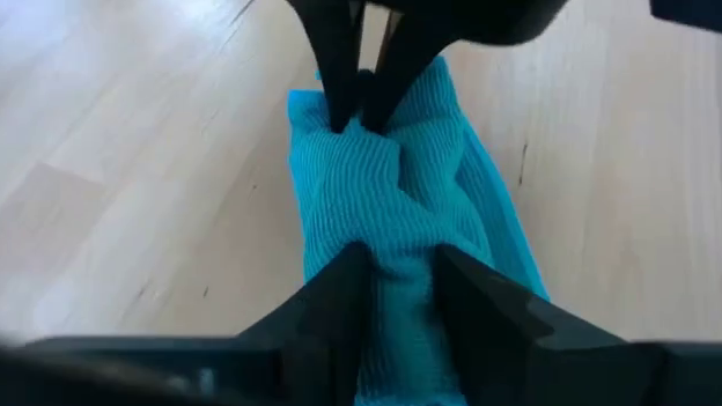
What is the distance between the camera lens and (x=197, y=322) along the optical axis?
0.438ft

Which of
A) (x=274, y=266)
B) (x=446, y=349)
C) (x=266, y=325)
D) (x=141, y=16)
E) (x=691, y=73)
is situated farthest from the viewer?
(x=141, y=16)

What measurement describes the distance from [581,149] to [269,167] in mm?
132

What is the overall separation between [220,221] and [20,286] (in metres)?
0.080

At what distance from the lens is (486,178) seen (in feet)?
0.471

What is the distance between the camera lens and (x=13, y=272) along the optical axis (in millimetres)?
147

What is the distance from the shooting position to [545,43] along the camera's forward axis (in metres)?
0.187

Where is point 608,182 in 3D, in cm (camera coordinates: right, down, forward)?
(9.8, -0.8, 15.0)

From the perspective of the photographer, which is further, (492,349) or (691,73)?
(691,73)

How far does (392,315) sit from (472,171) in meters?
0.068

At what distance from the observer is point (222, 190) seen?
15.9 cm

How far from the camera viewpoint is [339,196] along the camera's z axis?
0.392ft

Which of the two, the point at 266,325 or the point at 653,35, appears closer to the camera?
the point at 266,325

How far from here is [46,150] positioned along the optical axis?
17.4 cm

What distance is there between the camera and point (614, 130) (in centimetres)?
16.1

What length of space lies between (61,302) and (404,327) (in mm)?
131

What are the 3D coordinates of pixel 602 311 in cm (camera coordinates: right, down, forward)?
(8.2, 3.7, 12.7)

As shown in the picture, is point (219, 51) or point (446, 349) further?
point (219, 51)

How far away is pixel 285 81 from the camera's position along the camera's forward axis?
18.6 cm

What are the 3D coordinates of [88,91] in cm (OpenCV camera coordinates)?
(-14.0, -5.7, 19.1)

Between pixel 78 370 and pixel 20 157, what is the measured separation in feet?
0.645

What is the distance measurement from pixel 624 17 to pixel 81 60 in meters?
0.287

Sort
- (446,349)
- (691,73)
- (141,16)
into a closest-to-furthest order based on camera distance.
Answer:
1. (446,349)
2. (691,73)
3. (141,16)
